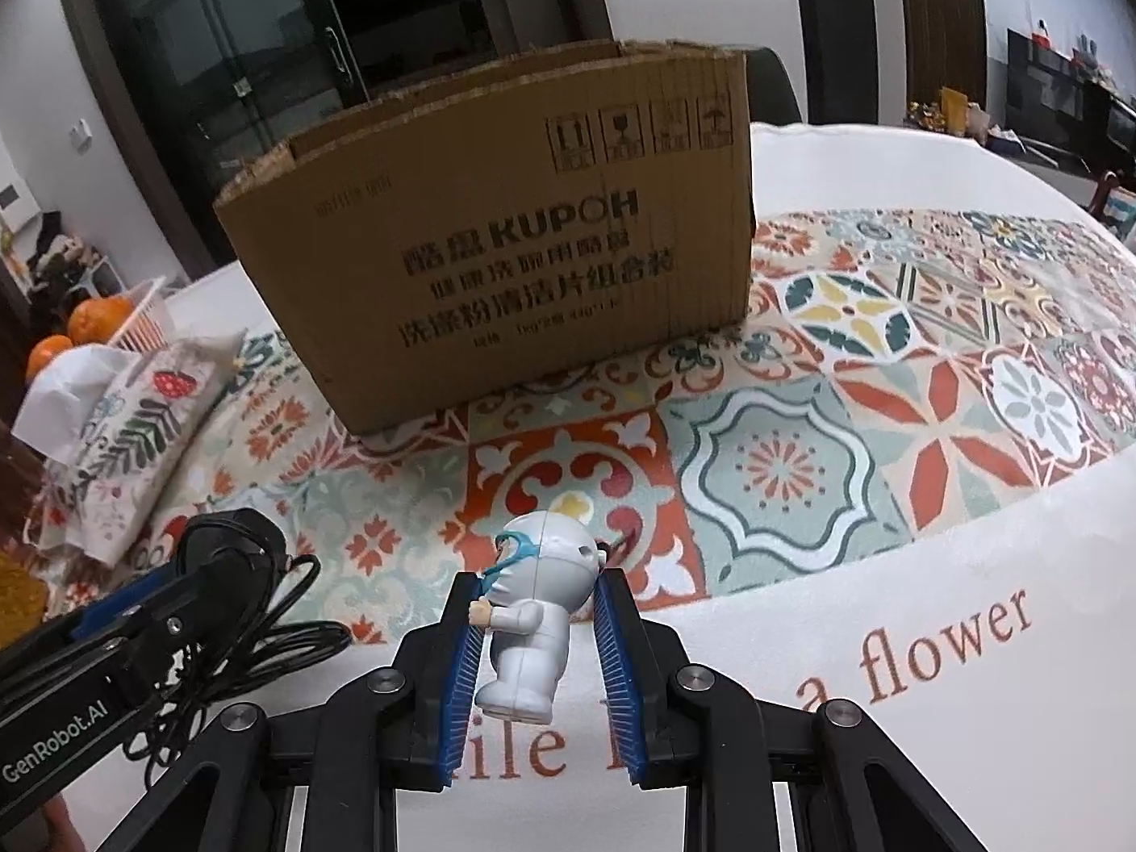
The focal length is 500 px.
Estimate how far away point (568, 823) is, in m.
0.128
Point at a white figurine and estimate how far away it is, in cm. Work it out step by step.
Location: (549, 563)
Endpoints: (478, 598), (568, 629)
Apparent size = √((568 - 478)² + (629 - 598)²) = 95 px
Actual size ≈ 2.0 cm
Depth = focal length · actual size / apparent size = 500 · 2.0 / 95 = 10.5 cm
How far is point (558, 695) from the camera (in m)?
0.157
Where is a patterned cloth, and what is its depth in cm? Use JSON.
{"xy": [916, 370], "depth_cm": 20.6}
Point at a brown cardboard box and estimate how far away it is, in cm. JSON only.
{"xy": [478, 231], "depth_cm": 19.0}
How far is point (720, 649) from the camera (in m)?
0.154
